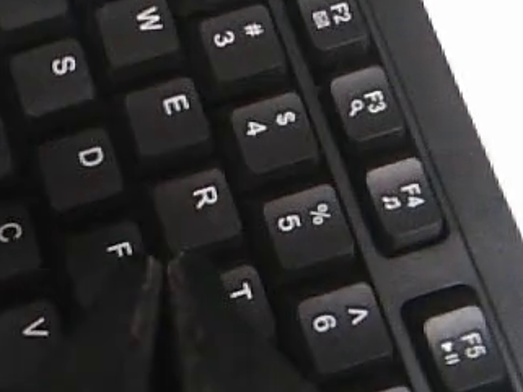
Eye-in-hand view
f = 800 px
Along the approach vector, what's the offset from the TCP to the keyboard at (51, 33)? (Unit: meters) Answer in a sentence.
The axial distance from the jaws to the keyboard at (51, 33) is 0.059 meters.
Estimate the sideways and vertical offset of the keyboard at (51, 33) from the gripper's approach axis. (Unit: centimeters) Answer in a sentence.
To line the gripper up with the keyboard at (51, 33) in its own frame, it should move 2.2 centimeters left and 3.6 centimeters up.
